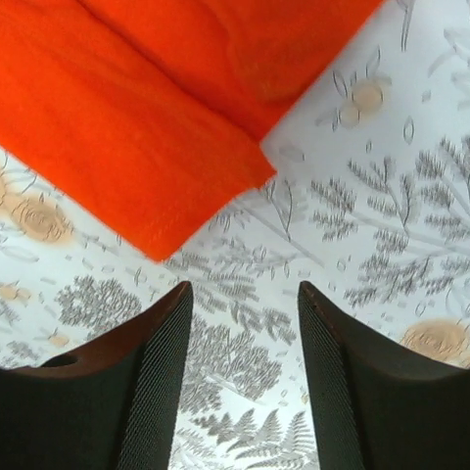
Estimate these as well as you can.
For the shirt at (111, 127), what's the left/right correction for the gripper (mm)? Left: 60mm.
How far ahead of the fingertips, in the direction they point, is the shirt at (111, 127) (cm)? 6.7cm.
